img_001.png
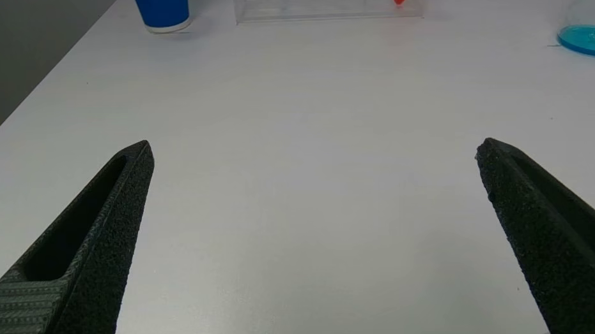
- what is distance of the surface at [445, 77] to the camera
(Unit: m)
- 0.410 m
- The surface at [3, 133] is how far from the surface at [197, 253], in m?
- 0.245 m
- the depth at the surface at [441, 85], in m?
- 0.398 m
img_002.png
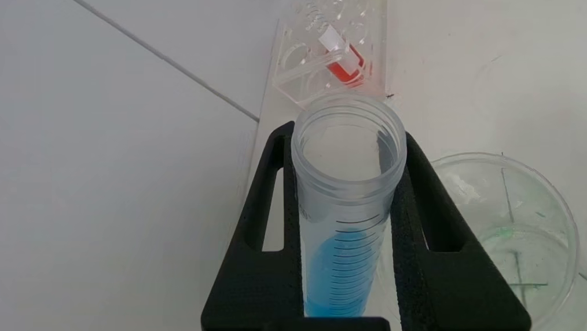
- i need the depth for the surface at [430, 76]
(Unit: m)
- 0.343 m
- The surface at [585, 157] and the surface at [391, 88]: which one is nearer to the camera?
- the surface at [585, 157]
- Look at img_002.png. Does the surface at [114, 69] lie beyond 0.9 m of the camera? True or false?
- false
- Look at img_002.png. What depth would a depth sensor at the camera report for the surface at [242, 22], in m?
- 0.488 m
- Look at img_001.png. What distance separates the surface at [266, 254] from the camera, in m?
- 0.256 m
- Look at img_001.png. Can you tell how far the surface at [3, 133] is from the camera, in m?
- 0.364 m
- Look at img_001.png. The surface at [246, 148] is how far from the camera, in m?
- 0.337 m
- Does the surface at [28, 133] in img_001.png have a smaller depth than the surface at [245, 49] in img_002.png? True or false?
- true
